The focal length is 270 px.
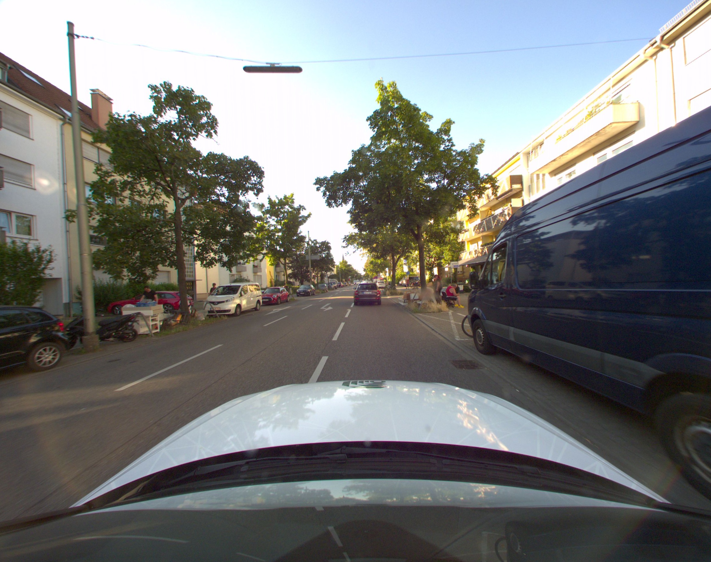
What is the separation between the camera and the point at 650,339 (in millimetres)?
2025

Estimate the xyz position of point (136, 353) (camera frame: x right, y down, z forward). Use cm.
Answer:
(-593, 193, 703)

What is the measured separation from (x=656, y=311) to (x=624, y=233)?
681 mm

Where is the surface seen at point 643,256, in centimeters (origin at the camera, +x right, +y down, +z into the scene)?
(223, -18, 209)

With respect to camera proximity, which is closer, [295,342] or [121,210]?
[295,342]

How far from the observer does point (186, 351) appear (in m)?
6.69

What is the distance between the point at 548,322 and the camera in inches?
126

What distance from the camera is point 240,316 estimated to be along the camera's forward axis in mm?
14452

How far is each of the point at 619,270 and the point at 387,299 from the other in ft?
62.2

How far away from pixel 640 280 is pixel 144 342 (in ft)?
36.6

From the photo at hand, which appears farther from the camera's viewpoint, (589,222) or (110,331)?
(110,331)

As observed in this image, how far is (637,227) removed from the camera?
6.96ft

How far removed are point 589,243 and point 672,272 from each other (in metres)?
0.78

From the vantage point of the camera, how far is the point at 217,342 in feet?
25.0

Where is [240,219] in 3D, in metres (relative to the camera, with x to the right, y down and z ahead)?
(-5.56, -2.76, 12.34)

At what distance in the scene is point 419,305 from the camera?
43.8ft

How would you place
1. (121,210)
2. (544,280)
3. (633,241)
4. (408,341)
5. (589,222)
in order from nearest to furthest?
(633,241), (589,222), (544,280), (408,341), (121,210)

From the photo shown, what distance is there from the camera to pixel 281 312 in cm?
1523

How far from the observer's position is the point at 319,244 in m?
41.7

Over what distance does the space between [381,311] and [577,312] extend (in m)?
10.5

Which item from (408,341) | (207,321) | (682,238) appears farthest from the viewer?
(207,321)

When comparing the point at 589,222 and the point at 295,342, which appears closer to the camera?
the point at 589,222

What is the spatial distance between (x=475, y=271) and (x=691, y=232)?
132 inches
